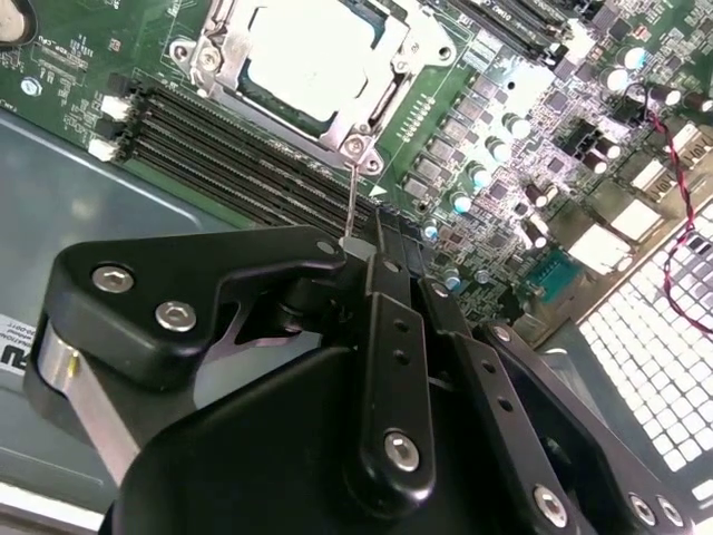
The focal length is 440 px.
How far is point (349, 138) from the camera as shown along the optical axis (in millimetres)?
194

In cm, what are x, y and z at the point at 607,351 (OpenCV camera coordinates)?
(10.6, 3.6, 18.4)

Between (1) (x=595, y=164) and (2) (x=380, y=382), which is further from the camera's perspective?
(1) (x=595, y=164)

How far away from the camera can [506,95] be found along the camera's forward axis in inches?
7.39

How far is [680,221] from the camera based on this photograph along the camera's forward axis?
18.1cm

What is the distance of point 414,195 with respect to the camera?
0.206 metres

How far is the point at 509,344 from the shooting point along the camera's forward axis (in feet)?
0.373

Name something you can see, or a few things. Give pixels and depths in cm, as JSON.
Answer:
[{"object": "motherboard socket", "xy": [378, 112], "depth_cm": 18.9}]

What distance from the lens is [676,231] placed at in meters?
0.180

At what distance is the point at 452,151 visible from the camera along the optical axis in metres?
0.195

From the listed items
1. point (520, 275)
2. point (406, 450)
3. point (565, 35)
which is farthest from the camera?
point (520, 275)

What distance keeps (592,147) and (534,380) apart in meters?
0.131

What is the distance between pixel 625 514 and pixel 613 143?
16.3 cm

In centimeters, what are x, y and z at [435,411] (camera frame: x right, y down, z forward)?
(1.5, 2.8, 8.4)

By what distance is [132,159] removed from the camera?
204mm

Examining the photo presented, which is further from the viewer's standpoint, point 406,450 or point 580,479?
point 580,479

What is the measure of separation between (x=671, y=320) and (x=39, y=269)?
8.88 inches

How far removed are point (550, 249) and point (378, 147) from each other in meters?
0.103
